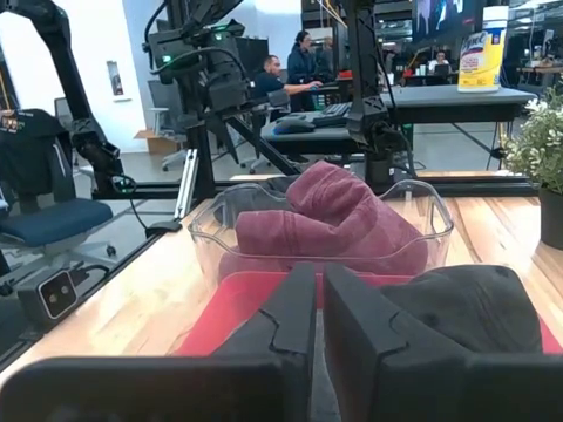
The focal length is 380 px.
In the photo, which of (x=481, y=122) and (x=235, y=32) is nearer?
(x=235, y=32)

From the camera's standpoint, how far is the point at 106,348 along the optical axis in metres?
0.39

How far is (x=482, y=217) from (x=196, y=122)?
51.7cm

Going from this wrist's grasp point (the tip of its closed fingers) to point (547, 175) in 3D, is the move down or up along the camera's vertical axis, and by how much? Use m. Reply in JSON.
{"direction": "up", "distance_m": 0.061}

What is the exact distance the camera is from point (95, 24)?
11.725 feet

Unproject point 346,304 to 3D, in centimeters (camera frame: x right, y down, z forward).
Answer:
(1.4, 2.0, 8.0)

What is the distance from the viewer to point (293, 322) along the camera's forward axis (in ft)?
0.22

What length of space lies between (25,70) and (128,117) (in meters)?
0.97

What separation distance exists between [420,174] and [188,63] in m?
0.49

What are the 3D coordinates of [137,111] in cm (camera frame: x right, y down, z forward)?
(-145.1, -100.1, 384.9)

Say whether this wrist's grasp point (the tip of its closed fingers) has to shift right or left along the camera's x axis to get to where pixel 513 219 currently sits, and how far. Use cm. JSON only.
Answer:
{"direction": "right", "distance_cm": 35.2}

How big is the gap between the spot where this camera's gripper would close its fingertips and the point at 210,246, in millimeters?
294

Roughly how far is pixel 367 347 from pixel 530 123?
498mm

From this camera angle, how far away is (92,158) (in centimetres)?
82.6

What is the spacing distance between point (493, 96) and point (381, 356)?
104.5 centimetres

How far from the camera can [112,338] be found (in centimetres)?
40.2

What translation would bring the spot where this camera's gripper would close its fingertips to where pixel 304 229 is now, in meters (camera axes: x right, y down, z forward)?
(0.011, -0.001, 0.263)

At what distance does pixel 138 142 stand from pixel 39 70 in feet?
3.53

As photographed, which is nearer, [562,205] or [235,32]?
[562,205]

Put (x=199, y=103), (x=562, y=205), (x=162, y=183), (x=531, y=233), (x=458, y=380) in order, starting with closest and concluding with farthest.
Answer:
(x=458, y=380) < (x=562, y=205) < (x=531, y=233) < (x=199, y=103) < (x=162, y=183)

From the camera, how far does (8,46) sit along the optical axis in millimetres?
3478

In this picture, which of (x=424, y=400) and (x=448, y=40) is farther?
(x=448, y=40)

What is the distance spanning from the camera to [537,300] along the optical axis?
39.9 cm

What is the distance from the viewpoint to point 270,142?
3.581ft

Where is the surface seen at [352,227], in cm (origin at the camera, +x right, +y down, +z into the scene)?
(7.0, 1.7, 37.6)

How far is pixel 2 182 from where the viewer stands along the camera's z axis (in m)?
1.83

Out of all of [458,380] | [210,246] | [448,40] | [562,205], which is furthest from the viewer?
[448,40]
